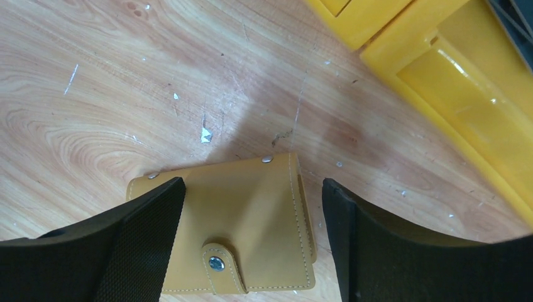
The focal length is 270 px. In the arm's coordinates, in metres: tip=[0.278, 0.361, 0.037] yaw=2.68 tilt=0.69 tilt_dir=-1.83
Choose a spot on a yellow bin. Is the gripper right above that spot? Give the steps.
Yellow bin: at (439, 51)
Where the gripper would land: (253, 184)
Offset right in the image ≈ 0.073 m
Offset up in the image ≈ 0.063 m
Image right, in the arm's axes = (cos(yaw), sin(yaw)) = (cos(2.68), sin(2.68)) = (-0.895, 0.445)
Image up, in the arm's axes = (-sin(yaw), cos(yaw)) = (-0.445, -0.895)
Move = offset right * image right + offset up * image up = 0.073 * (-0.895, 0.445) + 0.063 * (-0.445, -0.895) = (-0.093, -0.024) m
New position = tip + move = (0.278, 0.361) + (-0.093, -0.024) = (0.185, 0.337) m
Distance to move = sqrt((-0.093)^2 + (-0.024)^2) = 0.096 m
Lined up (within 0.02 m)? 0.096 >= 0.02, so no
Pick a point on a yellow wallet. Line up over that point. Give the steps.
Yellow wallet: at (245, 246)
Where the gripper would land: (253, 184)
Offset right in the image ≈ -0.003 m
Offset up in the image ≈ -0.034 m
Image right, in the arm's axes = (cos(yaw), sin(yaw)) = (cos(2.68), sin(2.68)) = (-0.895, 0.445)
Image up, in the arm's axes = (-sin(yaw), cos(yaw)) = (-0.445, -0.895)
Move = offset right * image right + offset up * image up = -0.003 * (-0.895, 0.445) + (-0.034) * (-0.445, -0.895) = (0.018, 0.029) m
New position = tip + move = (0.278, 0.361) + (0.018, 0.029) = (0.296, 0.390) m
Distance to move = sqrt(0.018^2 + 0.029^2) = 0.034 m
Already lined up (within 0.02 m)? 0.034 >= 0.02, so no
